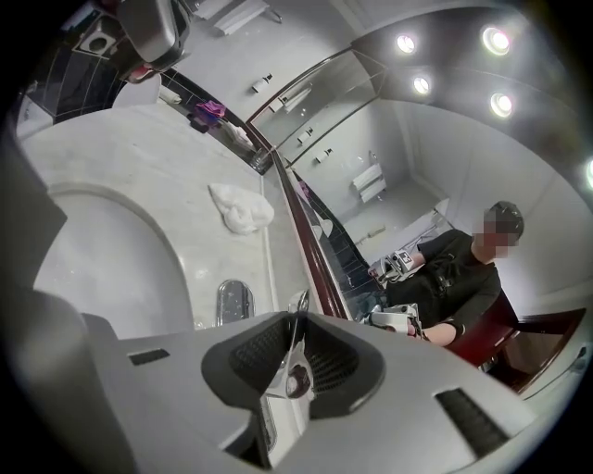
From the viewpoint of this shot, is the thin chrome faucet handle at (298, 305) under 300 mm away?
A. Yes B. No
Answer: A. Yes
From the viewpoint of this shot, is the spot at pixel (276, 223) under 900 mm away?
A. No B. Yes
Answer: B. Yes
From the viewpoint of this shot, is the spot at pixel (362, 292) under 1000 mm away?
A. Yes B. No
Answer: B. No
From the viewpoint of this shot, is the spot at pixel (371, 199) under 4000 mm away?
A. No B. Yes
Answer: B. Yes
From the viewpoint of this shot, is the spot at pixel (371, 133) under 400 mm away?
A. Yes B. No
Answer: B. No
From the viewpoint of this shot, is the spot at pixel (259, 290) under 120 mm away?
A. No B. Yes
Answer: A. No
